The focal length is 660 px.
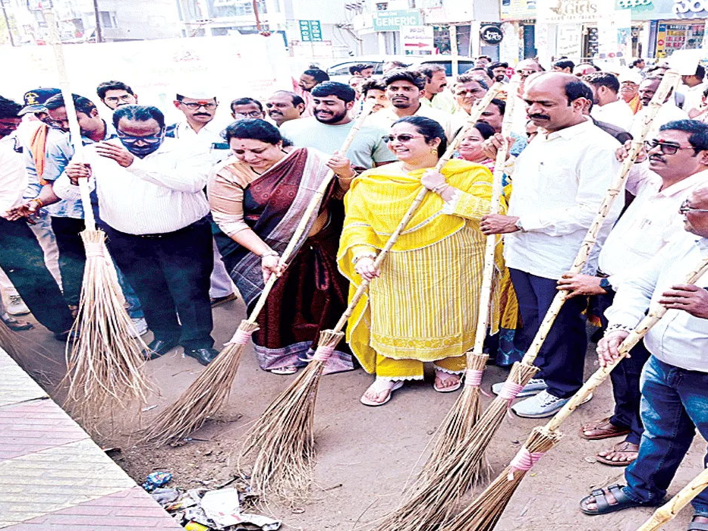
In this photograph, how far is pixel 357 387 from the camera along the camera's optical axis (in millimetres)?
4099

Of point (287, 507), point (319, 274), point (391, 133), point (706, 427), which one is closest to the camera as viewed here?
point (706, 427)

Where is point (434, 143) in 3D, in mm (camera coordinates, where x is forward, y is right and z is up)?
(3560, 432, 654)

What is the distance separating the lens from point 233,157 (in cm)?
405

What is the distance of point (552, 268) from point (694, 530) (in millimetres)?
1343

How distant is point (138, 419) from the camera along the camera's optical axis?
12.3 feet

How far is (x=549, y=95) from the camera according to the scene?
10.3 ft

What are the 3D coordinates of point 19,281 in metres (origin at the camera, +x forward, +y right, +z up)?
(4.79, -2.40, -0.12)

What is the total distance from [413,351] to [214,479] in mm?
1281

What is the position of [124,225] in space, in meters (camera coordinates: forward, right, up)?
(4.36, -1.50, 0.26)

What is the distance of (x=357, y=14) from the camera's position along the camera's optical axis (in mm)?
31807

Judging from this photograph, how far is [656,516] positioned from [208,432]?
2507 mm

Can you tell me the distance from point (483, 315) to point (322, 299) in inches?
59.0

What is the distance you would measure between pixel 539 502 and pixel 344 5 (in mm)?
32600

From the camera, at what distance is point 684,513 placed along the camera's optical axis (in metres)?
2.65

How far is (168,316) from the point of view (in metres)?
4.78

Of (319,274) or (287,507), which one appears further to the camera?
(319,274)

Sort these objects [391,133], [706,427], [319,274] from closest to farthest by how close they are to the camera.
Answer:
[706,427] < [391,133] < [319,274]

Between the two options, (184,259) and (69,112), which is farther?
(184,259)

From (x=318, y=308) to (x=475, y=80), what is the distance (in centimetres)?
274

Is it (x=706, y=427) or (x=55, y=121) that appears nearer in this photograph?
(x=706, y=427)

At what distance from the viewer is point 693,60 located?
2606 mm

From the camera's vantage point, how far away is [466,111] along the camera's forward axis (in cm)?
579
